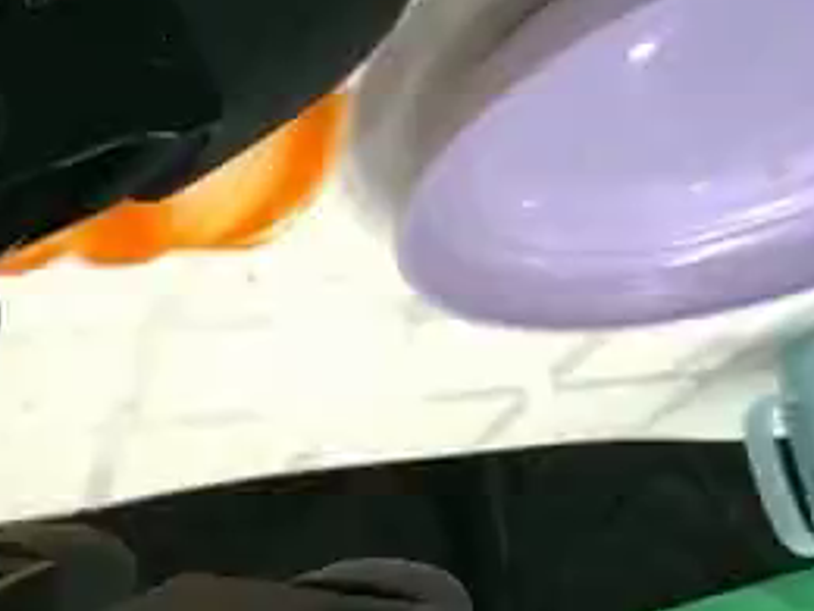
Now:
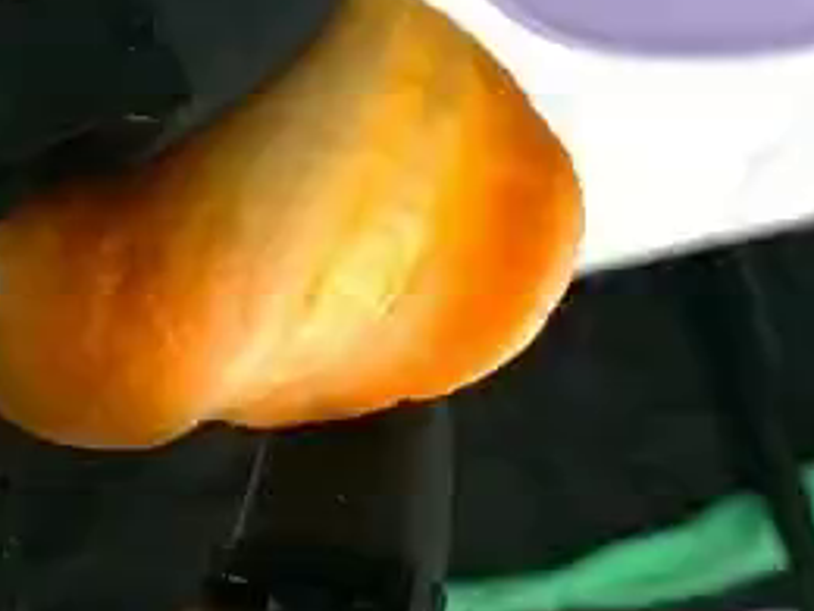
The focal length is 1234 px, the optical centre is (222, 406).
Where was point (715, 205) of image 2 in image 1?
[492, 424]
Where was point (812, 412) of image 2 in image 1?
[533, 603]
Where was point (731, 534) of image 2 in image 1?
out of view
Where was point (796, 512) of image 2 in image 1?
out of view
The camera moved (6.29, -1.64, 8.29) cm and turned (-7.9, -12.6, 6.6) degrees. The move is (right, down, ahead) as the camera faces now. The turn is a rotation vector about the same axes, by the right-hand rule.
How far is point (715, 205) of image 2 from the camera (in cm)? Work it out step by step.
In image 1: (492, 424)
Lens distortion: small
With the camera's turn undone = (492, 424) rotated by (7.9, 12.6, -6.6) degrees = (790, 197)
Parallax in x = 790 − 715 = 75 px
Pixels from centre = 790 − 222 = 568 px
Depth = (focal length × move right − pixels from centre × move ahead) / parallax = (1234 × 6.29 − 568 × 8.29) / 75 = (7761.86 − 4708.72) / 75 = 3053.14 / 75 = 40.7 cm
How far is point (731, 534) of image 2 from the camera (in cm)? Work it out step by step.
In image 1: out of view, so can't triangulate
Estimated depth ≈ 69.6 cm
